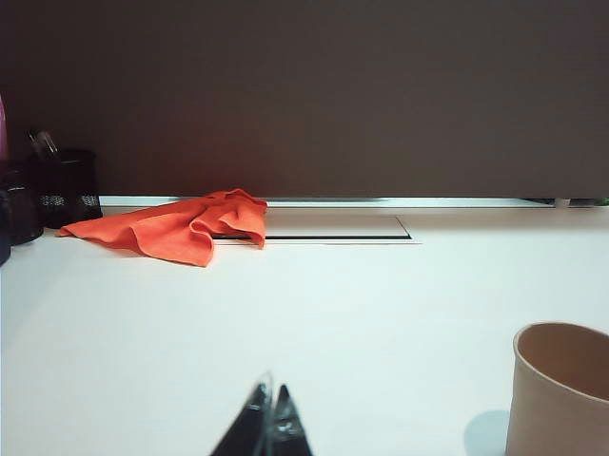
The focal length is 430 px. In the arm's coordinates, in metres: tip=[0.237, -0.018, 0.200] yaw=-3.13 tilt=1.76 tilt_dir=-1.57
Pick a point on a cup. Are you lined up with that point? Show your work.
Cup: pixel (559, 418)
Going straight down, the gripper lands: below the picture
Error right in the picture ≈ 0.141 m
Error up in the picture ≈ 0.114 m
Picture right, in the arm's axes = (cos(yaw), sin(yaw)) = (cos(-3.13), sin(-3.13)) = (-1.000, -0.012)
Picture up, in the arm's axes = (-sin(yaw), cos(yaw)) = (0.012, -1.000)
Move = error right × picture right + error up × picture up = 0.141 × (-1.000, -0.012) + 0.114 × (0.012, -1.000) = (-0.140, -0.116) m
Target = tip + move = (0.237, -0.018) + (-0.140, -0.116) = (0.097, -0.134) m
Distance to move = √((-0.140)² + (-0.116)²) = 0.182 m
Lined up (within 0.02 m)? 0.182 ≥ 0.02, so no
